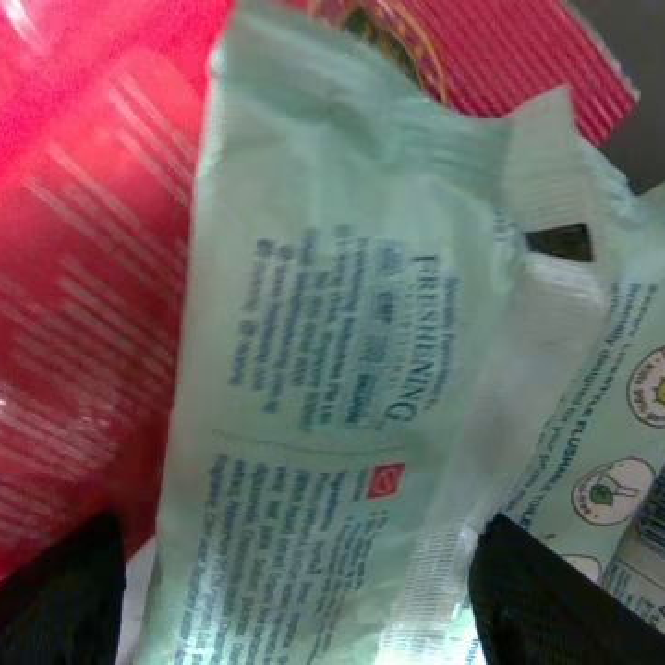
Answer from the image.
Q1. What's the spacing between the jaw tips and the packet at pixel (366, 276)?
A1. roughly 5.0 centimeters

